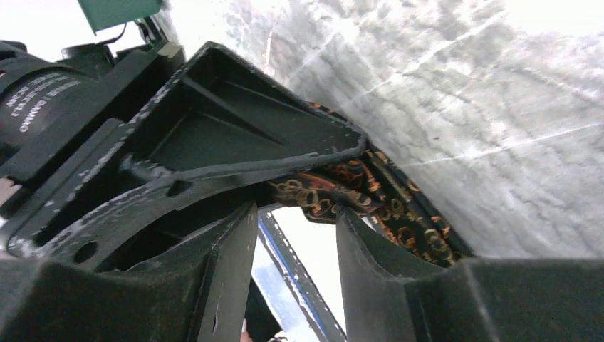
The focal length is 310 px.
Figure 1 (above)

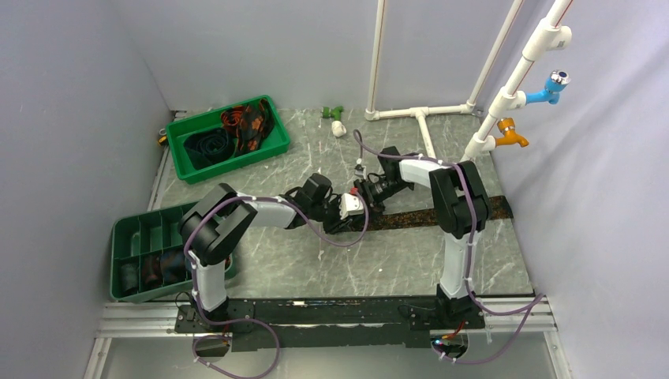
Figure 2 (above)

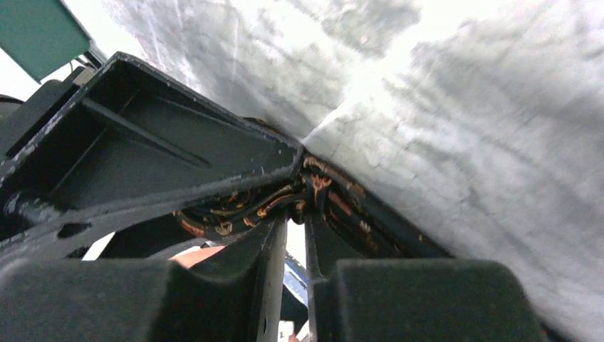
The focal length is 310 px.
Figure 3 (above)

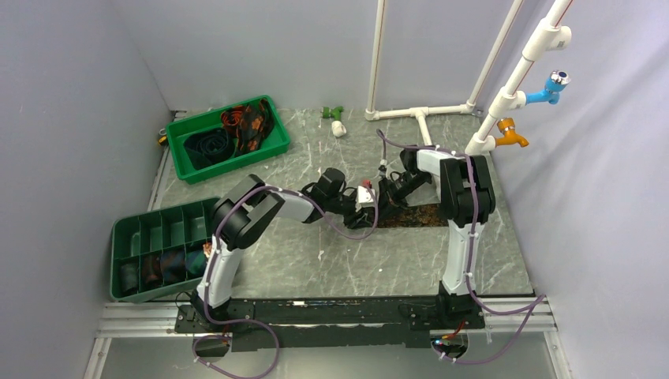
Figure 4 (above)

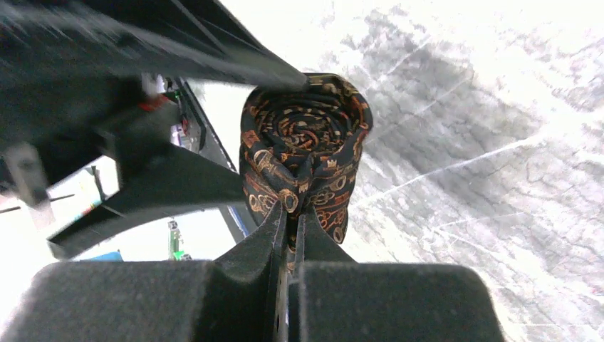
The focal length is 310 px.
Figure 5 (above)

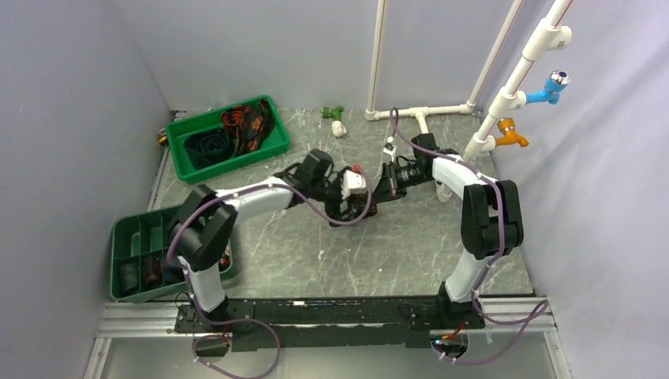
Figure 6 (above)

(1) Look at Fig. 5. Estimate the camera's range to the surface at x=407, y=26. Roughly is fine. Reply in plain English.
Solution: The surface at x=407, y=26 is at a depth of 8 in.
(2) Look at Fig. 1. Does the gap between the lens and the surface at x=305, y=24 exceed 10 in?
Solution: nope
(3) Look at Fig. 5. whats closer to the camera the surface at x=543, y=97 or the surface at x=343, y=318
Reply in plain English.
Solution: Of the surface at x=543, y=97 and the surface at x=343, y=318, nearest the camera position is the surface at x=343, y=318.
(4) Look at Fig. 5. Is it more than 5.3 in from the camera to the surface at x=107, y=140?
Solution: yep
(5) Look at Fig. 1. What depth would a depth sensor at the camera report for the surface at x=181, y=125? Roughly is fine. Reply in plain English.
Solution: The distance between the lens and the surface at x=181, y=125 is 5 in.
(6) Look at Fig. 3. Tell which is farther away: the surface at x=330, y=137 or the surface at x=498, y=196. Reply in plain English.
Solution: Ranking the surface at x=330, y=137 and the surface at x=498, y=196 by depth, the farther comes out as the surface at x=330, y=137.
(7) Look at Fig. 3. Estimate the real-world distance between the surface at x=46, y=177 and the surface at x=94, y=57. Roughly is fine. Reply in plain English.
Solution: The estimated distance from the surface at x=94, y=57 to the surface at x=46, y=177 is 21 in.
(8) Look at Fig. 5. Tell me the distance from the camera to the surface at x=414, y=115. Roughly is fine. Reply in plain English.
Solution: Relative to the camera, the surface at x=414, y=115 sits at a depth of 8 in.
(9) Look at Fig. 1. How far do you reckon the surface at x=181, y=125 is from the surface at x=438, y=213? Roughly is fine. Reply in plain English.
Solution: Between the surface at x=181, y=125 and the surface at x=438, y=213, the distance is 4 in.
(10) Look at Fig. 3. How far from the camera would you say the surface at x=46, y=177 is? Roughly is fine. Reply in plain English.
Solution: Looking through the camera, the surface at x=46, y=177 is about 4 in away.
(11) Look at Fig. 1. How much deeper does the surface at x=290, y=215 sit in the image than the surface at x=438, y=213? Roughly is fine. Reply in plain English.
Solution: Relative to the surface at x=438, y=213, the surface at x=290, y=215 is further back by 7 in.
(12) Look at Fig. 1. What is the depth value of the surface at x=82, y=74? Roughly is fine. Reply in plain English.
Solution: Seen from the camera, the surface at x=82, y=74 lies at a depth of 6 in.
